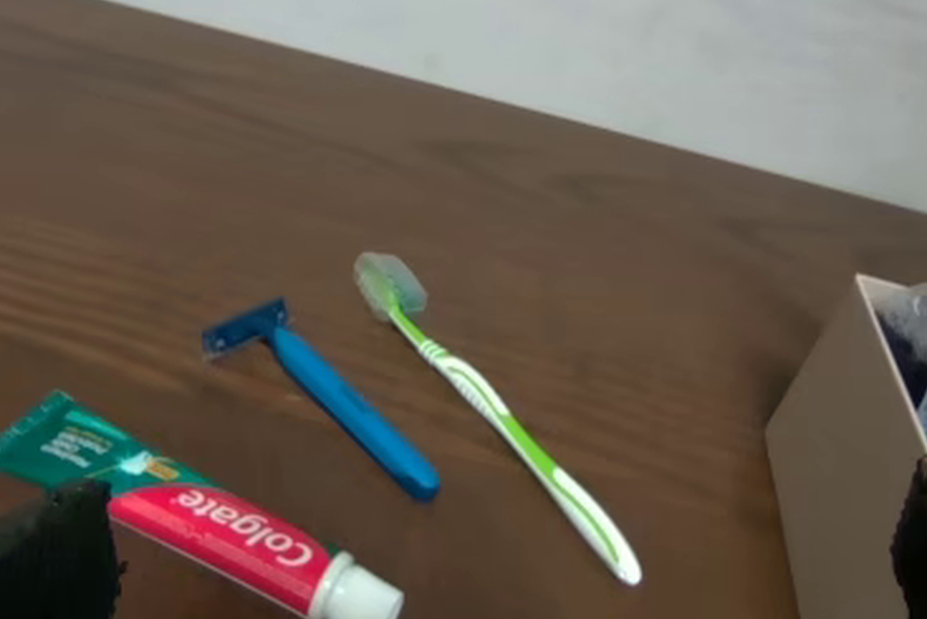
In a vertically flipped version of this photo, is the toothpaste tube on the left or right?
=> left
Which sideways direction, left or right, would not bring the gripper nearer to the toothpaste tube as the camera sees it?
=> right
